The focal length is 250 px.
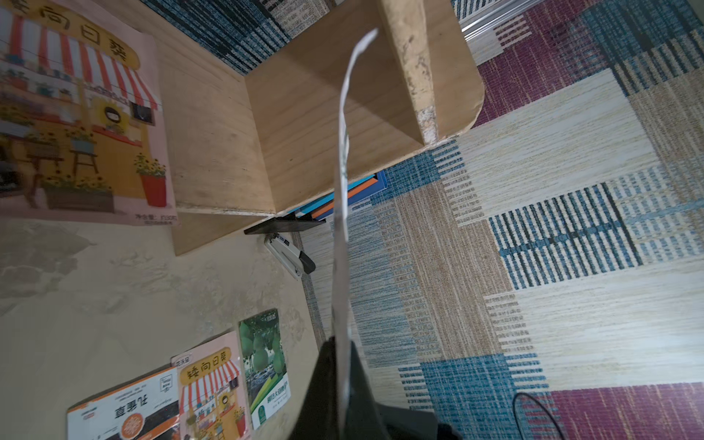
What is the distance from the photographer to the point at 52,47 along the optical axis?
16.2 cm

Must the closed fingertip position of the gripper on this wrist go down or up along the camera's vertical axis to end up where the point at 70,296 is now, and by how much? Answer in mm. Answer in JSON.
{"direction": "down", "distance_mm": 40}

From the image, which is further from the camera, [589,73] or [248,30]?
[589,73]

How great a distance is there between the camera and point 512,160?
0.553 m

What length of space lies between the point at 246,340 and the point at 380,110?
1.487 feet

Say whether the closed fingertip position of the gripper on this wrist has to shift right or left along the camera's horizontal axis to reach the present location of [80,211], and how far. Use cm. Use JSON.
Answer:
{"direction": "left", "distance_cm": 15.7}

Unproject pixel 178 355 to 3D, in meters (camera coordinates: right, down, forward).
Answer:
(-0.242, 0.198, 0.368)

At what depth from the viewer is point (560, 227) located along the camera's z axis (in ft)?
1.685

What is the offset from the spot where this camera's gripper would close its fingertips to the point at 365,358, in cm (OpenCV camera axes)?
(6.7, 32.3, 58.5)

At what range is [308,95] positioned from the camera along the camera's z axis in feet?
1.029

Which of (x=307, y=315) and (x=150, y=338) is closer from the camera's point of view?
(x=150, y=338)

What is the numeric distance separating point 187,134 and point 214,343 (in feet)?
1.099

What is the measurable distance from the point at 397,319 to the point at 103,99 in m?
0.663

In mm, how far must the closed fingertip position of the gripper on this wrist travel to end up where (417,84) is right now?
140

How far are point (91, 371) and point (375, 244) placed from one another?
1.837ft

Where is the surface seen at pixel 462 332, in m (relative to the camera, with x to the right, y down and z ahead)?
(0.290, 0.264, 0.585)

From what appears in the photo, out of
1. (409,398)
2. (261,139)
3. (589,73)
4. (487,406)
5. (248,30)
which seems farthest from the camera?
(409,398)

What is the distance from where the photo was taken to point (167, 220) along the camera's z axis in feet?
0.634

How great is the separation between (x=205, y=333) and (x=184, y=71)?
36.9 centimetres

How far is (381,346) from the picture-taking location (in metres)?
0.664

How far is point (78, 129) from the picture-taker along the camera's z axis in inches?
6.29

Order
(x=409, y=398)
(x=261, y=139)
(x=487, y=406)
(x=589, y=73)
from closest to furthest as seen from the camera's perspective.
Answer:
(x=261, y=139), (x=589, y=73), (x=487, y=406), (x=409, y=398)

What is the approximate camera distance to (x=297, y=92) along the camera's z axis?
322 millimetres

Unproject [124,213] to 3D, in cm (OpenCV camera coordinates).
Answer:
(-14.8, 0.0, 16.9)

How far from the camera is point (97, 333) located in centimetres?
29.8

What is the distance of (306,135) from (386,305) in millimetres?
506

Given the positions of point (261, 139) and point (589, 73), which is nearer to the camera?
point (261, 139)
